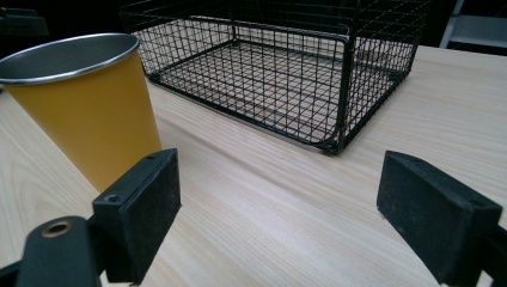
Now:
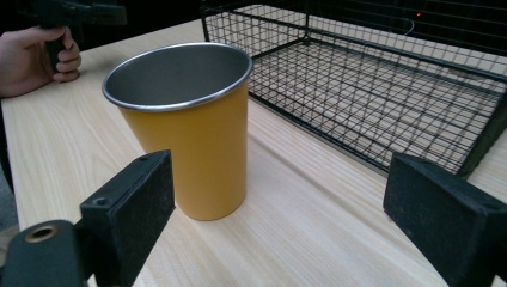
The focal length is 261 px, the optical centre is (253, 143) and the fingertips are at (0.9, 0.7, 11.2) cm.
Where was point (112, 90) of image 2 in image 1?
[3, 74]
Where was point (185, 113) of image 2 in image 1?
[74, 83]
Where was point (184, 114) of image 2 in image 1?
[74, 84]
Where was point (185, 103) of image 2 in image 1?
[72, 72]
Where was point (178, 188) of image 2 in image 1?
[92, 171]
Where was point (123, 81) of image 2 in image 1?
[19, 71]
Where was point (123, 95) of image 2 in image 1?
[13, 76]
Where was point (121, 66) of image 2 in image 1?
[14, 56]
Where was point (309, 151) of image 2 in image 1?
[228, 132]
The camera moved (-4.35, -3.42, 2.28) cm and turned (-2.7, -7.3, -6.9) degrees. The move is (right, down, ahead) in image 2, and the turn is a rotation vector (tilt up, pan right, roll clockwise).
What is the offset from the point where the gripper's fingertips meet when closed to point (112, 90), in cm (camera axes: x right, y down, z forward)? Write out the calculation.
Same point in image 1: (3, 74)
Lens distortion: small
Without the rotation = (3, 74) rotated by (2.7, 7.3, 6.9) degrees = (66, 43)
Shift in y = 43 - 90 = -47 px
Pixels from centre = 43 - 143 = -100 px
Depth = (focal length * move down - pixels from centre * move ahead) / shift = (261 * (-3.42) - (-100) * 2.28) / (-47) = (-892.62 - (-228)) / (-47) = -664.62 / (-47) = 14.1 cm
Right of the camera = (x - centre x) * depth / focal length = (112 - 253) * 14.1 / 261 = -7.6 cm
Down from the camera = (y - centre y) * depth / focal length = (90 - 143) * 14.1 / 261 = -2.9 cm
Offset = (right, down, depth) - fingertips = (-7.6, -2.9, 14.1) - (0.9, 0.7, 11.2) = (-8.5, -3.6, 2.9) cm
Between the fingers? no
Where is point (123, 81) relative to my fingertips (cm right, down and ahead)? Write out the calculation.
Same point in image 1: (19, 71)
Lens distortion: small
Without the rotation = (19, 71) rotated by (2.7, 7.3, 6.9) degrees = (80, 41)
Shift in x = 80 - 123 = -43 px
Pixels from centre = 80 - 253 = -173 px
Depth = (focal length * move right - pixels from centre * move ahead) / shift = (261 * (-4.35) - (-173) * 2.28) / (-43) = (-1135.35 - (-394.44)) / (-43) = -740.91 / (-43) = 17.2 cm
Right of the camera = (x - centre x) * depth / focal length = (123 - 253) * 17.2 / 261 = -8.6 cm
Down from the camera = (y - centre y) * depth / focal length = (81 - 143) * 17.2 / 261 = -4.1 cm
Offset = (right, down, depth) - fingertips = (-8.6, -4.1, 17.2) - (0.9, 0.7, 11.2) = (-9.5, -4.8, 6.0) cm
Between the fingers? no
